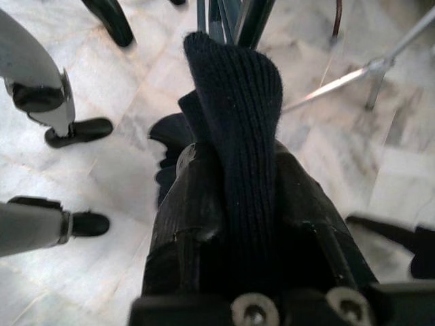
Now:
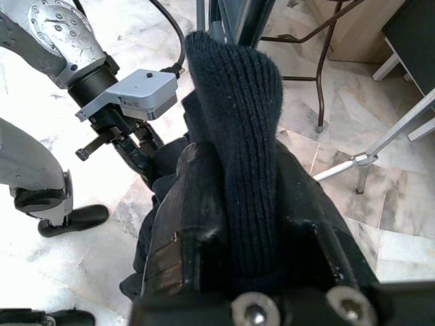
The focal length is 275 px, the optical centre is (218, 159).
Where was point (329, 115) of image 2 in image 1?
[347, 23]
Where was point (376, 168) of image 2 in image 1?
[389, 84]
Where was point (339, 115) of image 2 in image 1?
[357, 24]
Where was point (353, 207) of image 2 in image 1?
[360, 123]
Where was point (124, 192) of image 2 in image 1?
[127, 105]
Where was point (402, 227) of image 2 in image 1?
[408, 143]
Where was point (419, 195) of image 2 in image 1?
[431, 113]
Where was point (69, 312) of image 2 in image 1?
[85, 214]
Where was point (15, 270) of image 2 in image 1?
[30, 177]
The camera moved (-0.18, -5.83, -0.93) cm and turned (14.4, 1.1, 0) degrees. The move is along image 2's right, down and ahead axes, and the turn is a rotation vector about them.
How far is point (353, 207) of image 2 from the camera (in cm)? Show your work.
In image 1: (360, 123)
Lens distortion: small
Without the rotation = (360, 123) rotated by (-14.4, -1.1, 0) degrees = (353, 192)
Disparity in y = 192 - 207 = -15 px
Pixels from centre = 192 - 159 = 33 px
Depth = (focal length * move down - pixels from centre * move ahead) / disparity = (275 * (-5.83) - 33 * (-0.93)) / (-15) = (-1603.25 - (-30.69)) / (-15) = -1572.56 / (-15) = 104.8 cm
